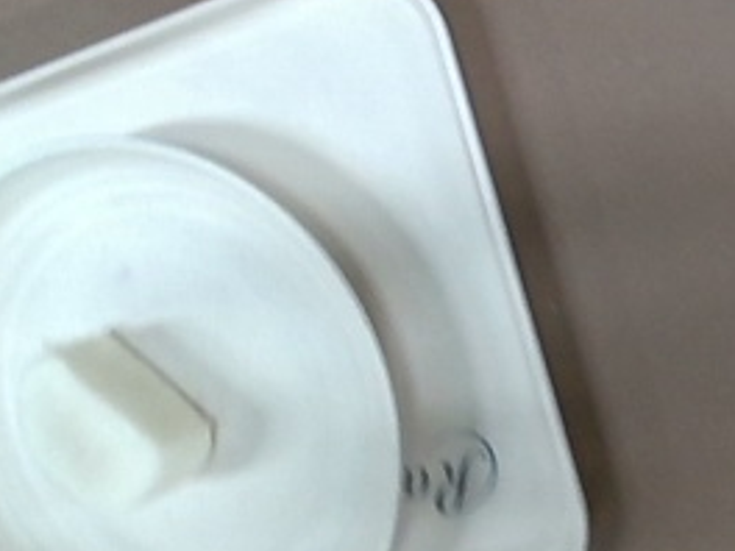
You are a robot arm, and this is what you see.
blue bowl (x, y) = Not visible.
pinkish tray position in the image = Not in the image.
pixel of the tray = (466, 204)
